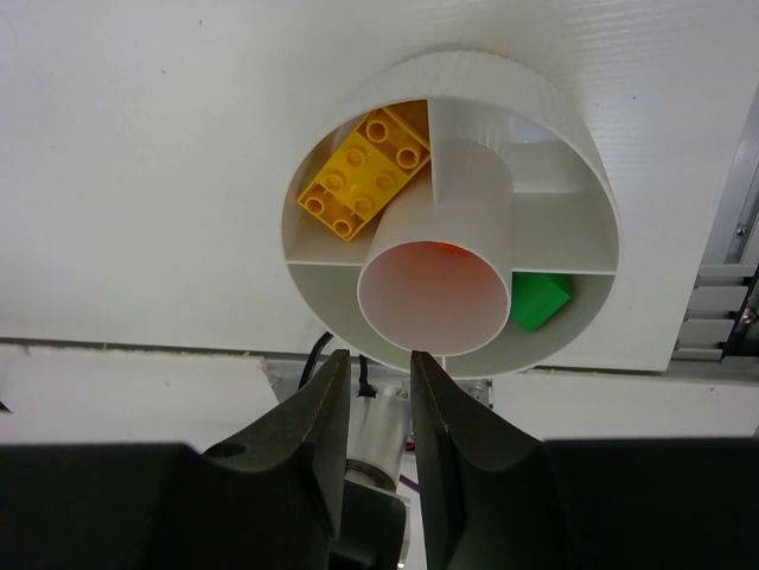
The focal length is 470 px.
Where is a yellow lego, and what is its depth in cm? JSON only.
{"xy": [362, 170], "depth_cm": 20.2}
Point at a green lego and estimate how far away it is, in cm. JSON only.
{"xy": [540, 301], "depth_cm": 23.2}
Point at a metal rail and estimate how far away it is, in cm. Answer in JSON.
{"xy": [724, 298], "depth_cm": 31.4}
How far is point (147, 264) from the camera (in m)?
0.382
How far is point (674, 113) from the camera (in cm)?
23.2
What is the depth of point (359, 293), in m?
0.193
